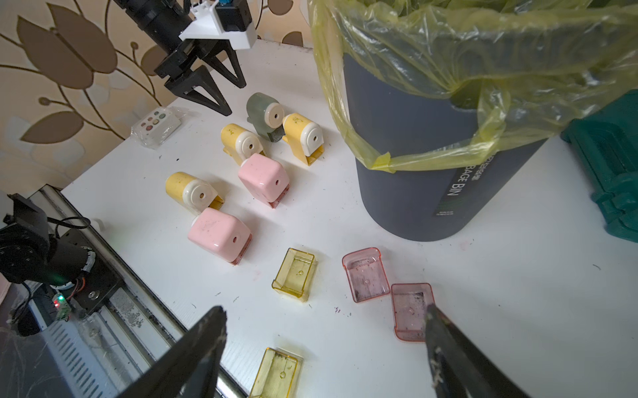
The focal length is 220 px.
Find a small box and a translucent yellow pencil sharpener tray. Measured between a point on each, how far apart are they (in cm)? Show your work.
Small box: at (362, 263), depth: about 33.9 cm
Translucent yellow pencil sharpener tray: at (293, 281), depth: about 34.1 cm
Gap in the image plane: about 10.8 cm
Depth gap = 34.1 - 33.9 = 0.2 cm
Straight-line distance = sqrt(gap in the image plane^2 + depth gap^2) = sqrt(10.8^2 + 0.2^2) = 10.8 cm
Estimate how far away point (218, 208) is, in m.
0.43
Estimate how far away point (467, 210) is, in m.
0.26
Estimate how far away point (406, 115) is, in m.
0.16
